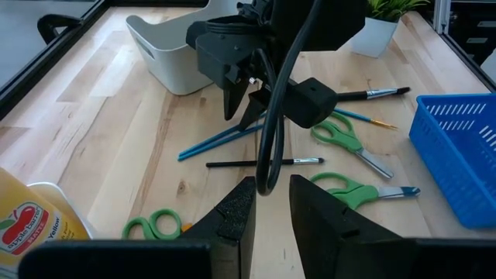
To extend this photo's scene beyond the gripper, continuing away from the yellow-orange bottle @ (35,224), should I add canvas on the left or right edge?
Right
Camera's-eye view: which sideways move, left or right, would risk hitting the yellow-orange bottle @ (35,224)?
Left
